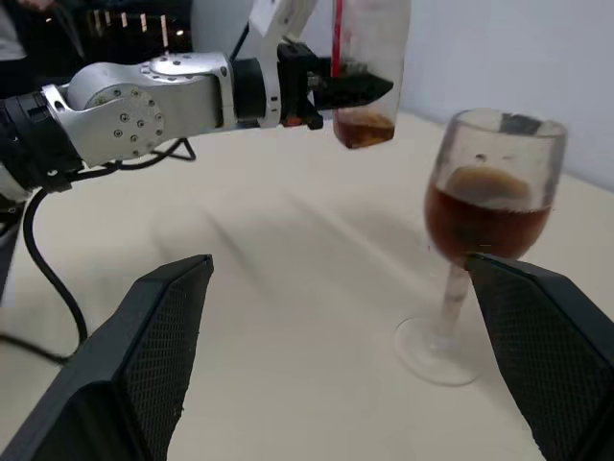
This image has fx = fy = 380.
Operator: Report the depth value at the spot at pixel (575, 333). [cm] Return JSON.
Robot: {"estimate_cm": 6.4}
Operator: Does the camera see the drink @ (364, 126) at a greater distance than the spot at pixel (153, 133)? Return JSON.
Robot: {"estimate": true}
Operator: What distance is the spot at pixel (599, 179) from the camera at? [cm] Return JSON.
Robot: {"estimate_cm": 56.1}
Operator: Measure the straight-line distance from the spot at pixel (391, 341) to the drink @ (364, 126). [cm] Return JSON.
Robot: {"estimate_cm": 18.7}
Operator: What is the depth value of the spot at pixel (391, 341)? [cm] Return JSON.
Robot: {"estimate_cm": 28.0}
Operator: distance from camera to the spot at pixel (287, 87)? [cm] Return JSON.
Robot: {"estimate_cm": 29.2}
